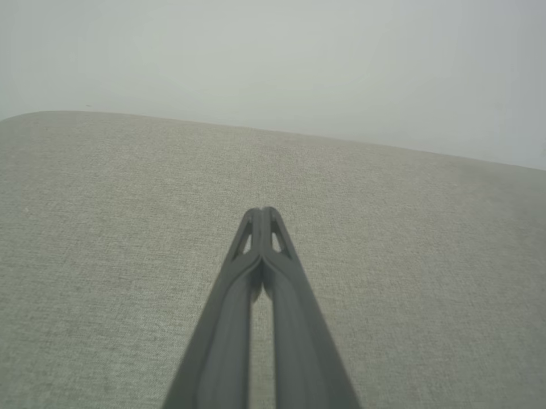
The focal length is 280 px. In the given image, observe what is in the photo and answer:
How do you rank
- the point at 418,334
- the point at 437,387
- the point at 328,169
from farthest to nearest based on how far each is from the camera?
the point at 328,169 > the point at 418,334 > the point at 437,387

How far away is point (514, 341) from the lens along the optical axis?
20.8 cm

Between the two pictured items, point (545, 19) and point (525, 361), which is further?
point (545, 19)

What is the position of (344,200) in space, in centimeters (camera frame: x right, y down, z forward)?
(8.0, -0.5, 30.9)

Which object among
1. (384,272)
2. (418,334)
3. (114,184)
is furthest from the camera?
(114,184)

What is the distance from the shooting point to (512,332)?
213 millimetres

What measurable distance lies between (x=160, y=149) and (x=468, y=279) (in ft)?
1.187

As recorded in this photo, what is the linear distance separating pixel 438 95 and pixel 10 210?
2.427ft

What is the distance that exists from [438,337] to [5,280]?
1.021ft

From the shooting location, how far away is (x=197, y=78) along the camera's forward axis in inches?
22.74

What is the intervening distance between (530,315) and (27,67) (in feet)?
2.974

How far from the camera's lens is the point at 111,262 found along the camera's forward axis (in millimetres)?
210

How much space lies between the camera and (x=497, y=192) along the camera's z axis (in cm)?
37.8

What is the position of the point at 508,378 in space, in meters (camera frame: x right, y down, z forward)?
(0.165, 0.123, 0.189)

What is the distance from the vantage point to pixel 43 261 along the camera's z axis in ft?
0.667

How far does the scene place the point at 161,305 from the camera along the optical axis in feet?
0.626

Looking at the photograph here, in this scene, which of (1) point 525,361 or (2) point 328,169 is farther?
(2) point 328,169

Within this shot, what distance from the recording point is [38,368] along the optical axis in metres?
0.154

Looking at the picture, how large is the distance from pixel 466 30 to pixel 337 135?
1.053 ft

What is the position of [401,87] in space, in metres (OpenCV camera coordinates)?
(0.279, -0.255, 0.587)

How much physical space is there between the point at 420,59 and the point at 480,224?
1.343 feet

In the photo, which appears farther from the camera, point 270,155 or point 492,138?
point 492,138

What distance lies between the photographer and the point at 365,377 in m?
0.179
